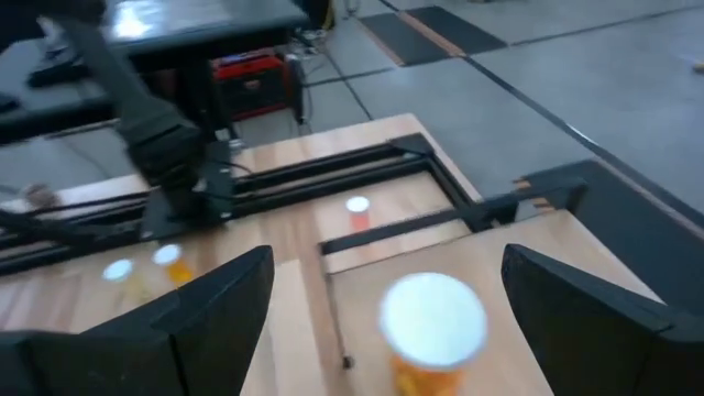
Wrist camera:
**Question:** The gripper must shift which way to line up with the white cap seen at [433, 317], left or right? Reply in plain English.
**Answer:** My answer: right.

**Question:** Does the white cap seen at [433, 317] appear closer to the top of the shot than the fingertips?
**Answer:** No.

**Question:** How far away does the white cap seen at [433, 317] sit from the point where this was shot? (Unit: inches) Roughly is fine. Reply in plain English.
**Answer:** The depth is 6 inches.

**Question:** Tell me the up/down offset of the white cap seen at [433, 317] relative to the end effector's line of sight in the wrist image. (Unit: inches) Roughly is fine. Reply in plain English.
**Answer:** 2 inches down in the wrist view.

